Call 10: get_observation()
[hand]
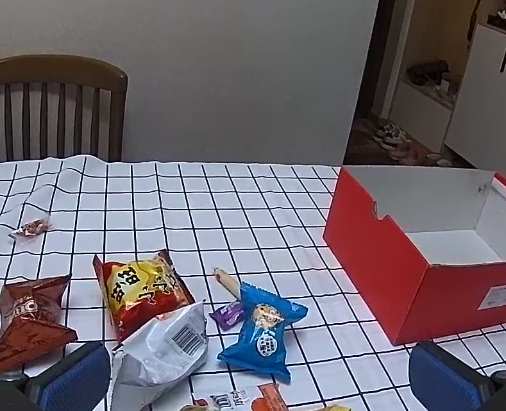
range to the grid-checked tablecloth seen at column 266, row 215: 0.655 meters.
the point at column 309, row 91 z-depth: 1.478 meters.
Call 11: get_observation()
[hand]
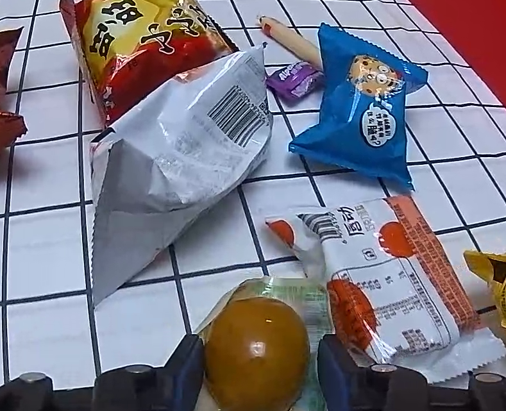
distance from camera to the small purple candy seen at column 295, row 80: 0.277 meters.
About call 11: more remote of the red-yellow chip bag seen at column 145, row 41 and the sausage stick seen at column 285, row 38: The sausage stick.
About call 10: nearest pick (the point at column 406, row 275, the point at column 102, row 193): The point at column 406, row 275.
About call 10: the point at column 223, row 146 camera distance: 1.488 meters.
